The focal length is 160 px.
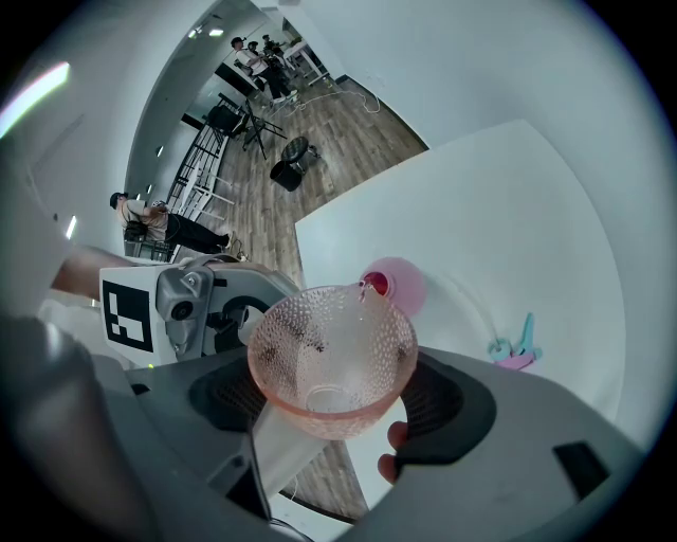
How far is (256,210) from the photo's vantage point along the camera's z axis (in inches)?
79.92

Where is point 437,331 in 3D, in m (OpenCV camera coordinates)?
(0.151, 0.093, 0.207)

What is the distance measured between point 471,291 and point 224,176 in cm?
487.6

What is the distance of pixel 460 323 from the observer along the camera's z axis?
0.631 feet

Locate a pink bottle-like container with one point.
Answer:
[396,286]

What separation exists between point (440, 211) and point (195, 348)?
14.77 inches

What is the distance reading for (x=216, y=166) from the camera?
3466 millimetres

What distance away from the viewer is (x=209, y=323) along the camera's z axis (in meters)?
0.13

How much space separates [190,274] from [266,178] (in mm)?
2572

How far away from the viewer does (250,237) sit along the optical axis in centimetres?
196.9

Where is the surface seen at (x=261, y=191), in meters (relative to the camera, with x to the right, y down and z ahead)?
(-1.081, -1.144, 2.067)

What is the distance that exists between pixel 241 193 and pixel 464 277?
3.19m

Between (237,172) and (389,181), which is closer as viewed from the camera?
(389,181)

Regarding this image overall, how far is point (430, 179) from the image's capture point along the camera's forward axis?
9.54 inches

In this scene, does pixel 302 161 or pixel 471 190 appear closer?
pixel 471 190

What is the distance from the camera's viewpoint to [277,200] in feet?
5.99

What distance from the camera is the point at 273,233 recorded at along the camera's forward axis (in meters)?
1.74

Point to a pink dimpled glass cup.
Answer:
[331, 361]

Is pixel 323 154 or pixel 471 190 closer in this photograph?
pixel 471 190
